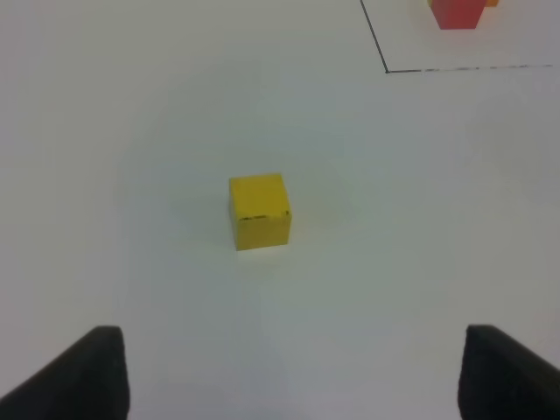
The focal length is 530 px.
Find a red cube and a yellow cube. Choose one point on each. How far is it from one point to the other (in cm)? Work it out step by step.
Red cube: pixel (453, 13), depth ~ 54.7 cm
Yellow cube: pixel (259, 205), depth ~ 37.2 cm
Difference across the image ~ 27.5 cm
Depth difference = 54.7 - 37.2 = 17.5 cm
Total distance = sqrt(difference across the image**2 + depth difference**2) = sqrt(27.5**2 + 17.5**2) = 32.6 cm
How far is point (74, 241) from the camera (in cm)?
39.4
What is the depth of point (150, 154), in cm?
44.5
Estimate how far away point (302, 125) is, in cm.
47.4
